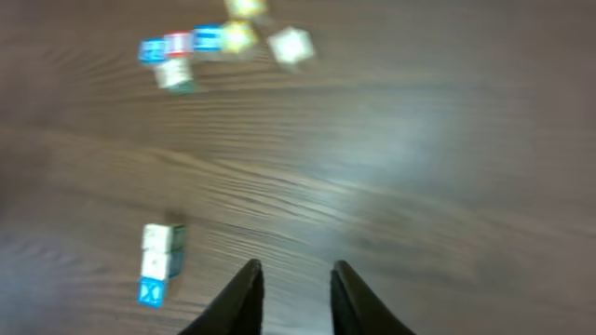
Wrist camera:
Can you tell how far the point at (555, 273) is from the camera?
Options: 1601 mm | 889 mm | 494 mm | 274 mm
274 mm
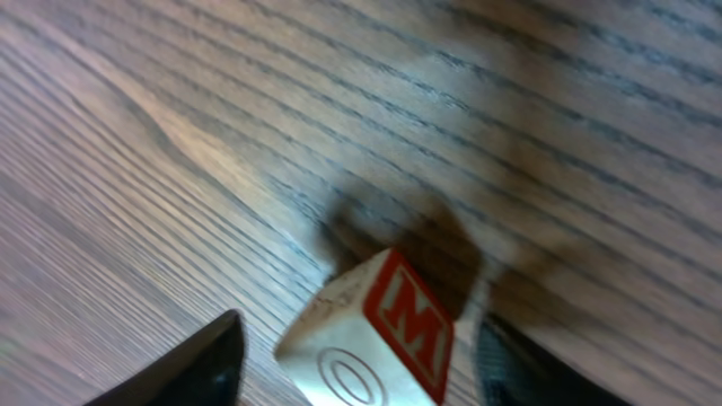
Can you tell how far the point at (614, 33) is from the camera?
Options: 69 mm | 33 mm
69 mm
